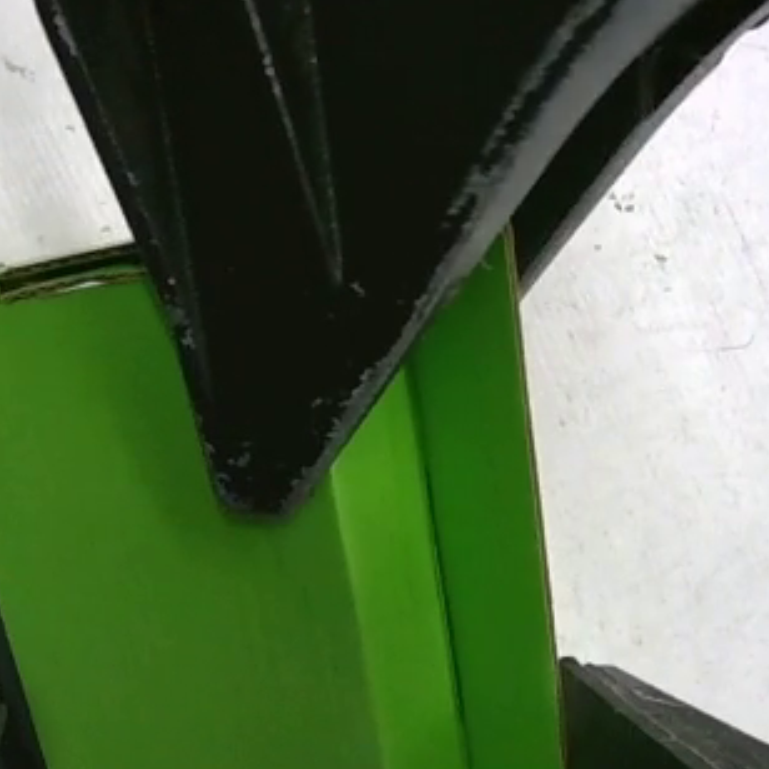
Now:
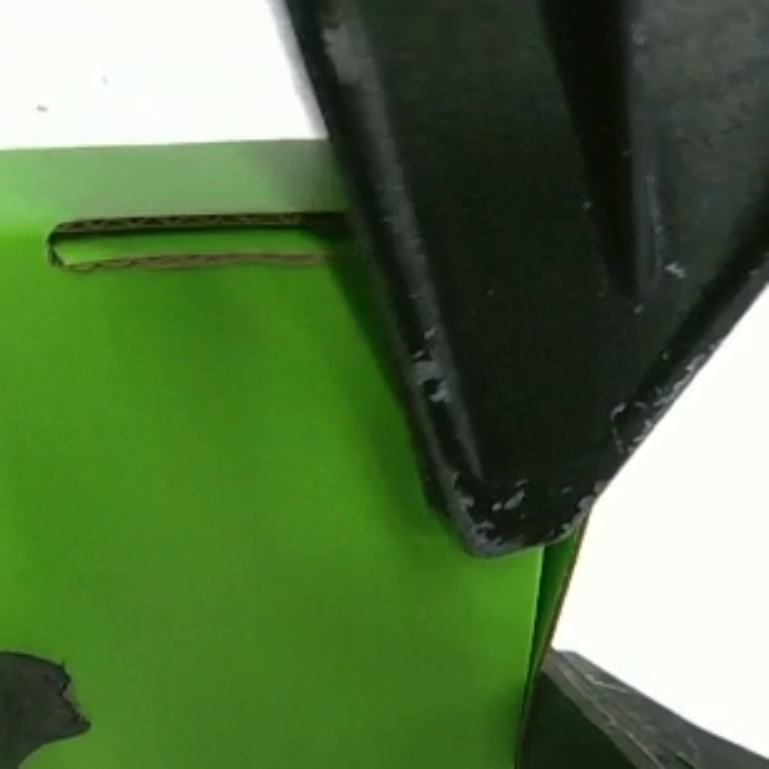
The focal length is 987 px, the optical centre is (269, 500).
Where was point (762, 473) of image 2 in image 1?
[648, 529]
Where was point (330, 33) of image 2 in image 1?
moved
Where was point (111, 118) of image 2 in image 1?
hidden
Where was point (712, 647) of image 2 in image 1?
hidden
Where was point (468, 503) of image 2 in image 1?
moved
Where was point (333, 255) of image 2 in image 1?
moved
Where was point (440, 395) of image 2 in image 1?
moved
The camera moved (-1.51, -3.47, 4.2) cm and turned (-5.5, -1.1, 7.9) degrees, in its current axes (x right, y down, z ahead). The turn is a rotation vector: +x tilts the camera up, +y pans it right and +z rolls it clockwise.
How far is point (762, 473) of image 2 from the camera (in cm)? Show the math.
Match in image 1: (648, 529)
Lens distortion: small
Corrected for the turn = (648, 529) rotated by (5.5, 1.1, -7.9) degrees = (665, 380)
Disparity in x = 665 - 762 = -97 px
Pixels from centre = 665 - 269 = 396 px
Depth = (focal length * move right - pixels from centre * move ahead) / disparity = (987 * (-1.51) - 396 * 4.2) / (-97) = (-1490.37 - 1663.2) / (-97) = -3153.57 / (-97) = 32.5 cm
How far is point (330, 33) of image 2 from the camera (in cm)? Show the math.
Match in image 1: it moved, so can't triangulate
Depth ≈ 7.2 cm
